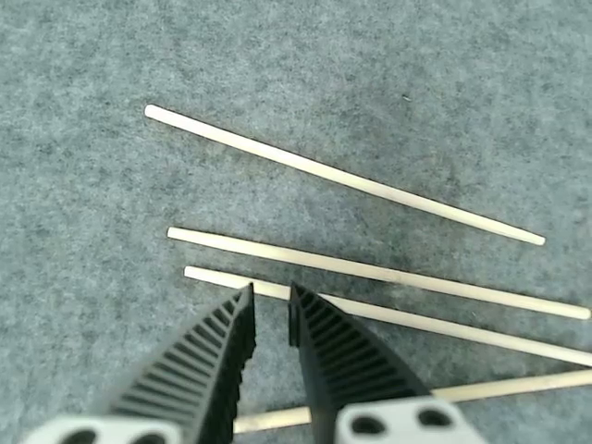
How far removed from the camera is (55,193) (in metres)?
0.170

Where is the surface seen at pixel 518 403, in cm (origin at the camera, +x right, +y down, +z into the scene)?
(9.0, 7.0, 16.6)

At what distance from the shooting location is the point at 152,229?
0.559 feet

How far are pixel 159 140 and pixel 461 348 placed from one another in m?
0.151

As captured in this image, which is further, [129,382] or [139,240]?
[139,240]

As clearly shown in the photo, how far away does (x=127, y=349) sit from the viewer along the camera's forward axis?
0.162 metres

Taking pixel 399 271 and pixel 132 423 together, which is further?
pixel 399 271

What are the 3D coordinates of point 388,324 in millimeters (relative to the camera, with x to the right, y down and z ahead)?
(39, 39, 170)

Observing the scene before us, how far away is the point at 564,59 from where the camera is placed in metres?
0.196

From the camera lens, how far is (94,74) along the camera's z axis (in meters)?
0.180

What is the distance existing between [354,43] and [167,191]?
107mm

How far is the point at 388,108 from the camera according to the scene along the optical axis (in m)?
0.186

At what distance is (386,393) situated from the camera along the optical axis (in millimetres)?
83

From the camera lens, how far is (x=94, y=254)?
0.548 ft

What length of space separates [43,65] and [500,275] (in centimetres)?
21.4

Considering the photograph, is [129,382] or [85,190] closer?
[129,382]

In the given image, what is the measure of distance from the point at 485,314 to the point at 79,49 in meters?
0.206

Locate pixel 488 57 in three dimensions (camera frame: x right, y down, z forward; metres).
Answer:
(0.090, -0.078, 0.194)

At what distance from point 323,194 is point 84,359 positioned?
11.4 cm

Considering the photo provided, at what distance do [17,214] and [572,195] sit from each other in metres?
0.234

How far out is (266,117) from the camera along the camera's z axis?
0.182 metres
